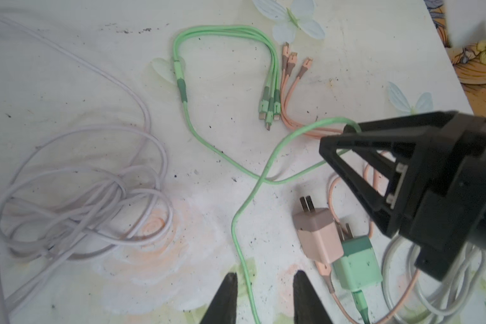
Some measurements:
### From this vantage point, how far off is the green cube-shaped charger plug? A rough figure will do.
0.23 meters from the camera.

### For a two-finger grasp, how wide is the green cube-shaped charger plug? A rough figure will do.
Just about 0.05 meters.

